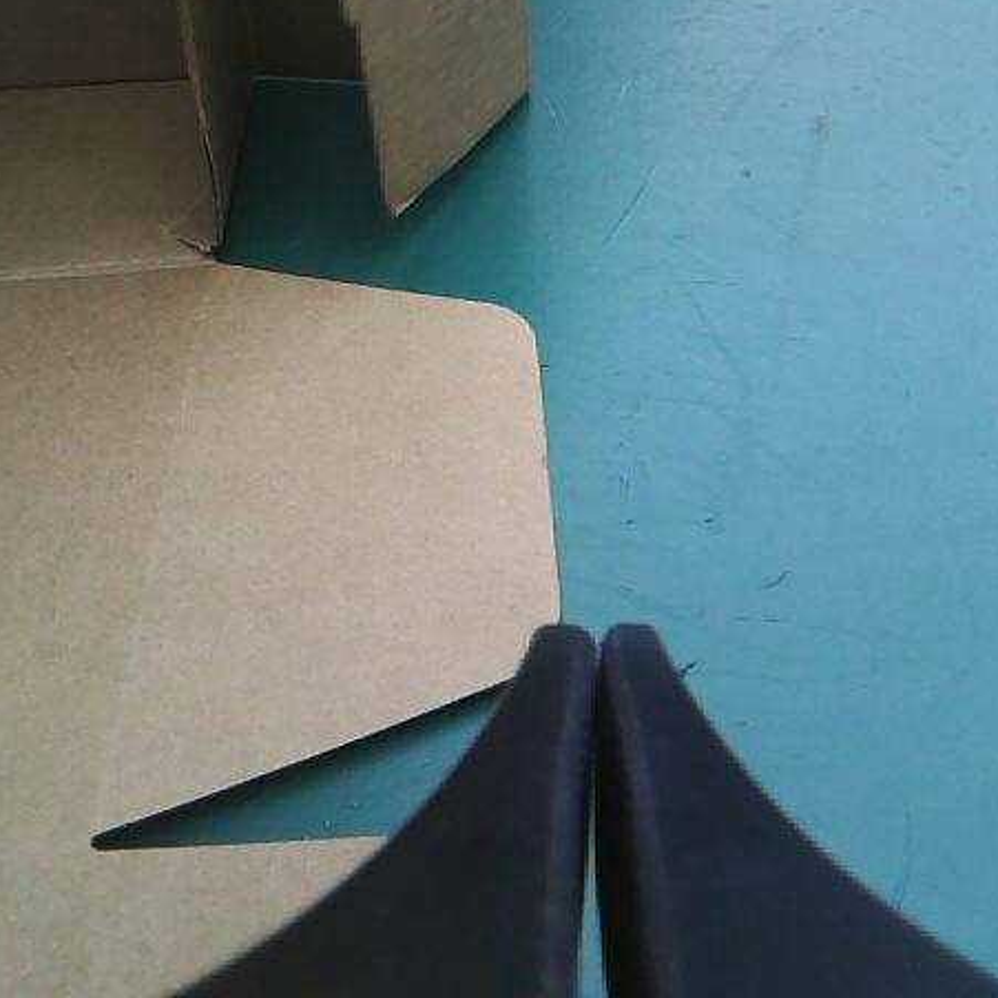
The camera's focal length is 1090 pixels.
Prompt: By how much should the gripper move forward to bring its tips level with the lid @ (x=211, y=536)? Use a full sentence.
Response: Moving straight along its axis, the tool tip reaches the level of the lid @ (x=211, y=536) after 145 mm.

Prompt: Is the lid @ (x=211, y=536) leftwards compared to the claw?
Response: Yes.

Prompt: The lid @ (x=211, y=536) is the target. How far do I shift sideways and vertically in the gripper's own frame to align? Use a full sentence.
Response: It's 95 mm left and 53 mm down in the gripper's frame.

